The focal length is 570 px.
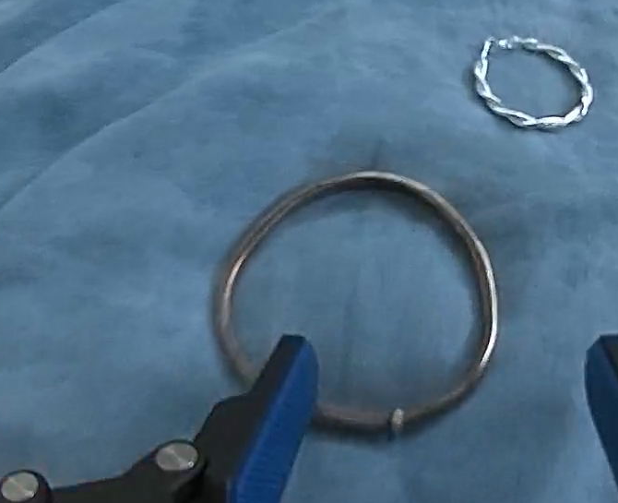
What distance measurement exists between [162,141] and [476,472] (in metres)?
0.123

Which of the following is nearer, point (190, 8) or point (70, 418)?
point (70, 418)

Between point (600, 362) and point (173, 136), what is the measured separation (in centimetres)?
12.9

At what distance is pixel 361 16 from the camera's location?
0.181 meters

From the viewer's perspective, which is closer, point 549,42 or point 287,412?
point 287,412

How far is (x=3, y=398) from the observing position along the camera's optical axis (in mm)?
133

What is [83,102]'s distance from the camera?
173 mm

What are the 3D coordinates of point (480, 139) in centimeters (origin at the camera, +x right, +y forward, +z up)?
(4.9, 15.5, 3.2)

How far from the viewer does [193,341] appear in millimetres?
137

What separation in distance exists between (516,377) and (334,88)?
9.9cm

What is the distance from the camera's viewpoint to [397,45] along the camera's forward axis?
0.569 feet

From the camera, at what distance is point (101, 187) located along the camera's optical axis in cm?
15.7

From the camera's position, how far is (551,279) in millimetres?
135

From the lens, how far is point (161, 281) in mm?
144

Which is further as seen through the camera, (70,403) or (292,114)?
(292,114)

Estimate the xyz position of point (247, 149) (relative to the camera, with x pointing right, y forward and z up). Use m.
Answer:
(-0.018, 0.159, 0.028)

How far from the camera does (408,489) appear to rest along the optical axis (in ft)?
0.383

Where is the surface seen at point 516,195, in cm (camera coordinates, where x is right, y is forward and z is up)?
(5.6, 14.6, 1.5)

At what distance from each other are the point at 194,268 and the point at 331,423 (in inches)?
2.06

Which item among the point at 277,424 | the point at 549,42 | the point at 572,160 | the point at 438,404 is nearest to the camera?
the point at 277,424

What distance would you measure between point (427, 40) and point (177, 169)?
0.296ft

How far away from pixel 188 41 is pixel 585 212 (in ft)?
0.456

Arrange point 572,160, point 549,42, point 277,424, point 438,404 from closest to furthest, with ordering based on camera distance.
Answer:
point 277,424 → point 438,404 → point 572,160 → point 549,42
